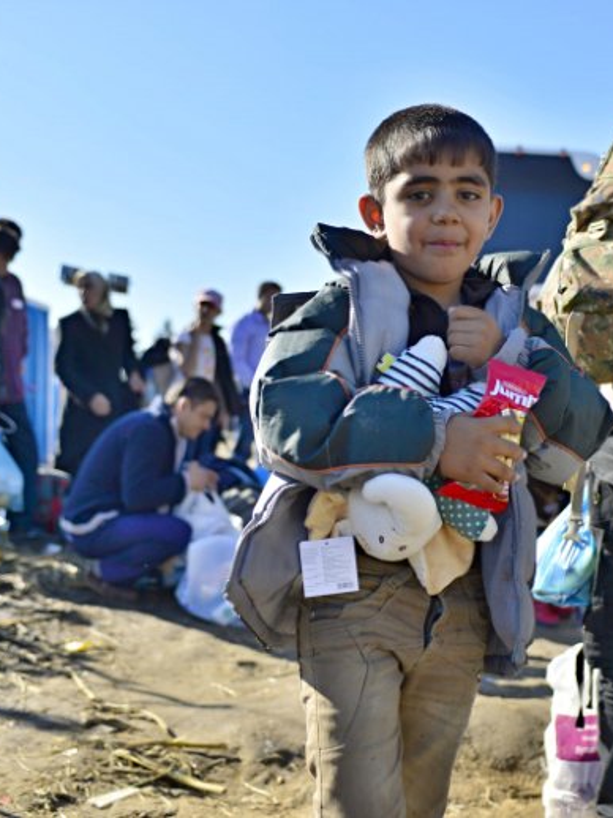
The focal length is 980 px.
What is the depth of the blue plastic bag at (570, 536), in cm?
295.3
